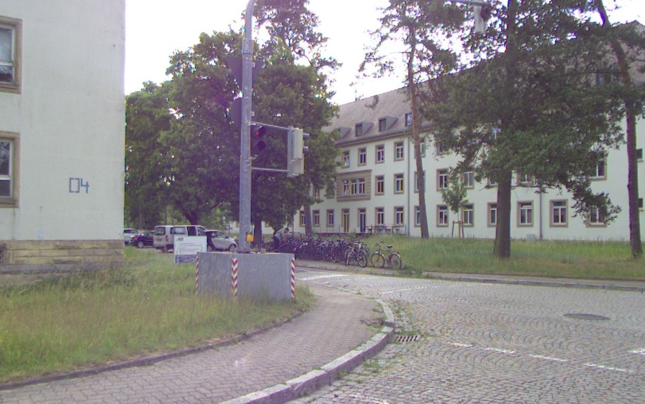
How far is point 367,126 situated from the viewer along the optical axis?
6956 cm

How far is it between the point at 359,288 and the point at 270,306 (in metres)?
5.88

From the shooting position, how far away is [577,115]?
2245cm

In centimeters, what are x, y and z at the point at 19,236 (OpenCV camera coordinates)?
(-941, 103, 1623)

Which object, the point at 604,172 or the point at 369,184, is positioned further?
the point at 369,184

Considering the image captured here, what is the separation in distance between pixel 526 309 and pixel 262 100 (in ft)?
69.3

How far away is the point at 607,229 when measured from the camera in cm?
4663

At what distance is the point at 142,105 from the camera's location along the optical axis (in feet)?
173

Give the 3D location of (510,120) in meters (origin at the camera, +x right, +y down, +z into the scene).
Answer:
(7.50, -3.16, 24.11)

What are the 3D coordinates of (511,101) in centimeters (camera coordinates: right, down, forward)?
(688, -354, 2201)

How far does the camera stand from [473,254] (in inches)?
912

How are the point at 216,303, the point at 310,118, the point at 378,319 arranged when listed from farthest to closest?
the point at 310,118, the point at 378,319, the point at 216,303

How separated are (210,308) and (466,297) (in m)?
7.03

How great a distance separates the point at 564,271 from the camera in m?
19.8

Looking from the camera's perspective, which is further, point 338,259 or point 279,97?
point 279,97

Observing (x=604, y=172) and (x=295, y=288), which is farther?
(x=604, y=172)

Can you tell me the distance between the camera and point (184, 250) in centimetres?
1983

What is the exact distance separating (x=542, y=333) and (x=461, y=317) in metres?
1.67

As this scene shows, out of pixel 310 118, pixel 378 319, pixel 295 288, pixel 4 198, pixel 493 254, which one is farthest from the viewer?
pixel 310 118

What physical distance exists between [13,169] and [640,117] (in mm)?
43863

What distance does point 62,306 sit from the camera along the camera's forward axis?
7576 millimetres

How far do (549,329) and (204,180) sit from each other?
78.1 feet

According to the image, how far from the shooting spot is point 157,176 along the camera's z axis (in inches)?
1999
